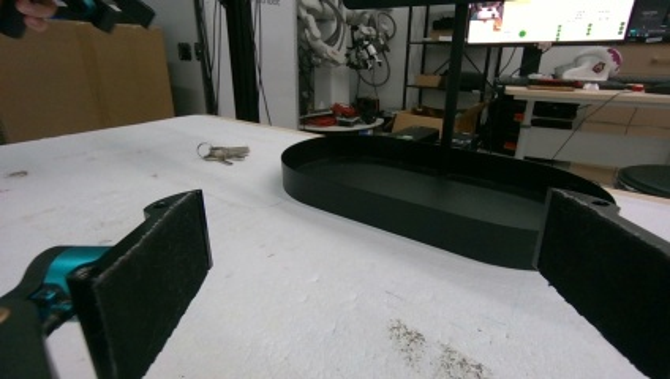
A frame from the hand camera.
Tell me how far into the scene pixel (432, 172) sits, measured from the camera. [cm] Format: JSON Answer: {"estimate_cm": 38.2}
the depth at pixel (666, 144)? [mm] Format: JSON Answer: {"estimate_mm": 1483}
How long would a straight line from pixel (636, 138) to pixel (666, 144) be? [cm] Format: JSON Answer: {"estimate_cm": 10.3}
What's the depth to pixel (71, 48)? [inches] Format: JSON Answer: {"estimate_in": 62.1}
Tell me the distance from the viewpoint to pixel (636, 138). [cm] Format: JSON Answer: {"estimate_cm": 153.4}
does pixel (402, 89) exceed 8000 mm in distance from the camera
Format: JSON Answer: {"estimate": false}
